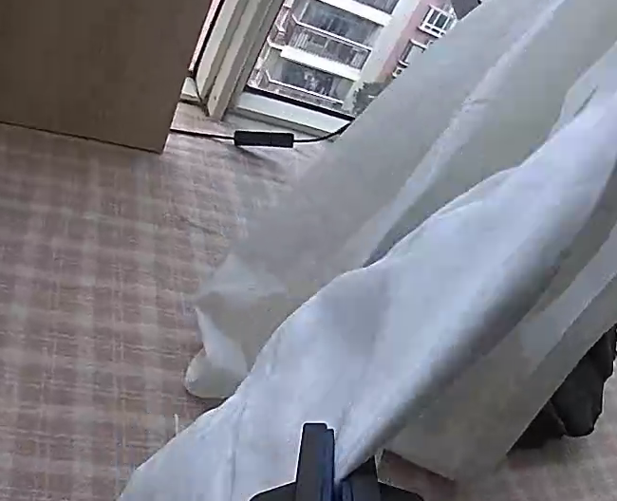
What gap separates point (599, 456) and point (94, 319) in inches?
19.21

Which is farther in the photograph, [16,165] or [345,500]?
[16,165]

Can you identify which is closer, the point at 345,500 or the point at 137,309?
the point at 345,500

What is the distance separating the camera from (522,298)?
10.4cm

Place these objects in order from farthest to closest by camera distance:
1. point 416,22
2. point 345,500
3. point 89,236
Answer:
point 416,22 > point 89,236 > point 345,500

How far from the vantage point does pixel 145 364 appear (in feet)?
1.264

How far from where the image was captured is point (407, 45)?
2.523ft

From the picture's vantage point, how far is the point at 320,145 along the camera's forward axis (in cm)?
77.1

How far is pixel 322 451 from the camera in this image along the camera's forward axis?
4.15 inches

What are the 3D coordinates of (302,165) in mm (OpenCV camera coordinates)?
(-8, -103, 704)

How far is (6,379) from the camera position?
32.6cm

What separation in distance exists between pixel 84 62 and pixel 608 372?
605 mm

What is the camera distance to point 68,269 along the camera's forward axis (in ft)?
1.382

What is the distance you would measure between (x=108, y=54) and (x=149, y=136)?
0.098 metres

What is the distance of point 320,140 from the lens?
784 mm

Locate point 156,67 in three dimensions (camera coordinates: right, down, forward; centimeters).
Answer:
(-15.2, -18.2, 54.7)

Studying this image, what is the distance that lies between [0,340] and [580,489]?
1.628 ft

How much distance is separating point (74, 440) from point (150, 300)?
140mm

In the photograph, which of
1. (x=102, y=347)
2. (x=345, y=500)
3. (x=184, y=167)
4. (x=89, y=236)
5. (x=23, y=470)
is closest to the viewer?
(x=345, y=500)

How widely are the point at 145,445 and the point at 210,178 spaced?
0.325 meters

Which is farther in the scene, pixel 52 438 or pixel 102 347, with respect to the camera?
pixel 102 347

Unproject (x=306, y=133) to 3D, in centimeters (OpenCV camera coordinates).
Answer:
(-0.4, -15.8, 77.6)

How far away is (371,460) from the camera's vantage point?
105 millimetres
